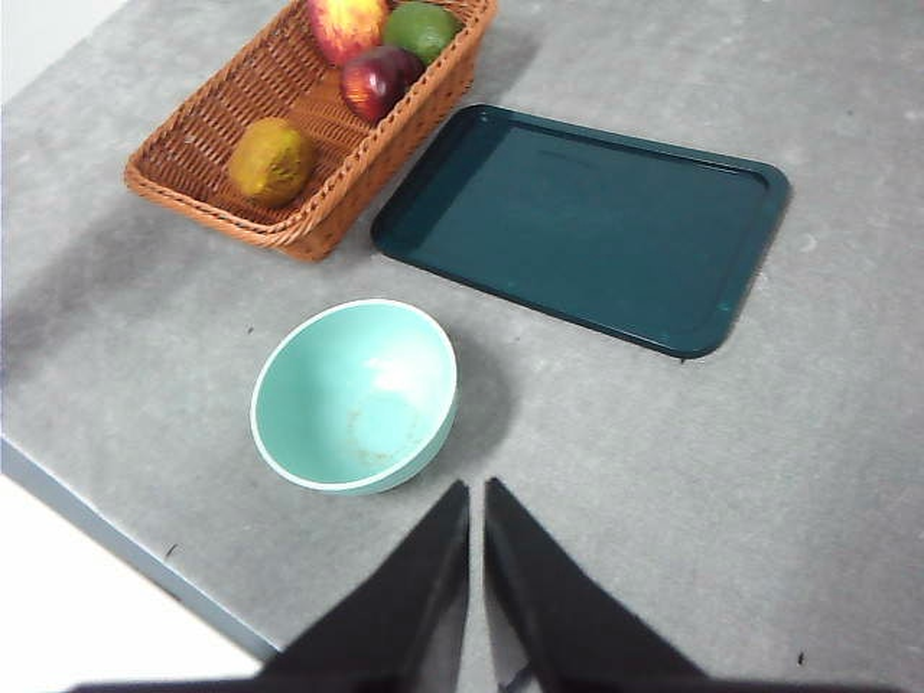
Side of the plate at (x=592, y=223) with respect to the end effector: left or right?
=> right
How far is the plate in front of your fingers, counting only the gripper's forward direction in inches? No need to be exact.
=> approx. 14 inches
Q: how far are the fingertips from the mint-green bowl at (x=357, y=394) in inches? No need to be exact.
=> approx. 12 inches
What planar nudge makes the fingers point straight at the yellow-brown fruit in inches? No need to be exact.
=> left 6 inches, up 1 inch
Quick check: fingertips to the yellow-brown fruit, along the approach axis, how far in inches? No need to be exact.
=> approx. 16 inches
